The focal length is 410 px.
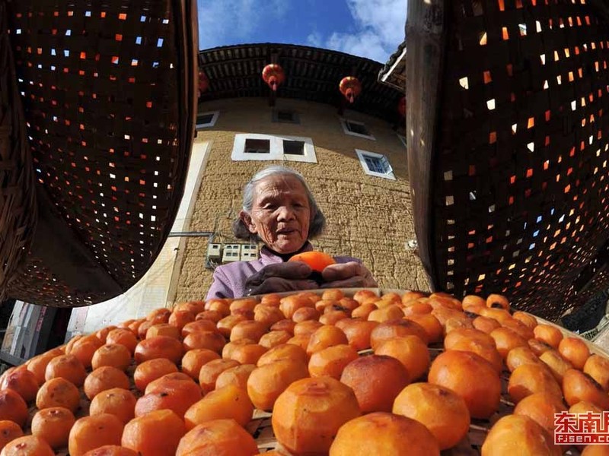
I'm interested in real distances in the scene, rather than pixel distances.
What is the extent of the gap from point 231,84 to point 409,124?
26.3 feet

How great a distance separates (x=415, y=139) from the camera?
95cm

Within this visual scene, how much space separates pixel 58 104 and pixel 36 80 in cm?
8

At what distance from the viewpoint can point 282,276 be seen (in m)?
1.32

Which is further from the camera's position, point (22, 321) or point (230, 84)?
point (230, 84)

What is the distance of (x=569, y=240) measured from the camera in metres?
1.18

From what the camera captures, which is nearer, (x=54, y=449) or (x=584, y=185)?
(x=54, y=449)

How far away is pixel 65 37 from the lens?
40.5 inches

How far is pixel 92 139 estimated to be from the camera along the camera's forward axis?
1156mm

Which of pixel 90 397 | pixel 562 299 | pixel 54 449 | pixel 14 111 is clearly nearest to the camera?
pixel 54 449

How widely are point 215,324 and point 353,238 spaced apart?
547 centimetres

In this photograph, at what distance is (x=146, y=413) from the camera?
1.64 feet

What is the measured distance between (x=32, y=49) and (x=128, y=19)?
0.27 meters

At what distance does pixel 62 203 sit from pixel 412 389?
123 centimetres

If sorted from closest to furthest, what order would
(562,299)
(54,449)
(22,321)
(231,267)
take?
(54,449), (562,299), (231,267), (22,321)

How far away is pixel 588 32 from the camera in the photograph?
3.05ft

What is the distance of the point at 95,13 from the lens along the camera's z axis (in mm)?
1005

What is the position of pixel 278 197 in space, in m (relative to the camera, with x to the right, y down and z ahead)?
(-0.13, -0.15, 2.02)

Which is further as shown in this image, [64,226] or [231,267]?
[231,267]

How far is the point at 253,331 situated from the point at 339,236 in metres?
5.48

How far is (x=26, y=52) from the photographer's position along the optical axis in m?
1.05

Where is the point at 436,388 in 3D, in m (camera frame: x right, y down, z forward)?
(0.15, 0.18, 0.47)

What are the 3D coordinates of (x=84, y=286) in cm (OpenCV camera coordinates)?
(-84, 22, 155)
